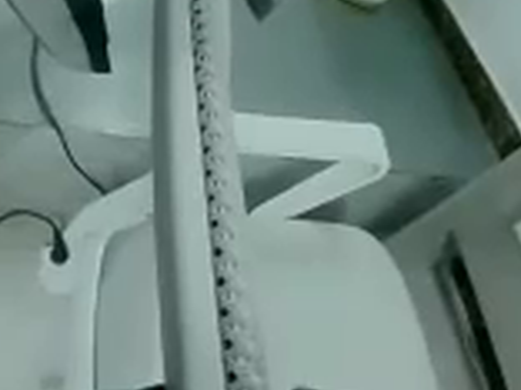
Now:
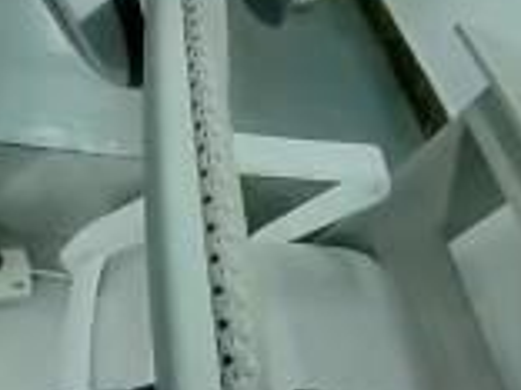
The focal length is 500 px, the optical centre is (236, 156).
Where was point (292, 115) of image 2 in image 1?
[379, 112]
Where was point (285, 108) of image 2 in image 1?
[373, 105]
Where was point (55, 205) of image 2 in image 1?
hidden
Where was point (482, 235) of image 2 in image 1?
out of view
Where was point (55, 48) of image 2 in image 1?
hidden
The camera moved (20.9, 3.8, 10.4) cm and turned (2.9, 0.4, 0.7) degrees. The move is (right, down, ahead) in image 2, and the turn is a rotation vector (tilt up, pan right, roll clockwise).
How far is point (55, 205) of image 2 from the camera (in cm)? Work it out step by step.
In image 1: hidden, so can't triangulate
Depth ≈ 84.5 cm
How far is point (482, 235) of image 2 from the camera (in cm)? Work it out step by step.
In image 1: out of view, so can't triangulate
Depth ≈ 96.3 cm
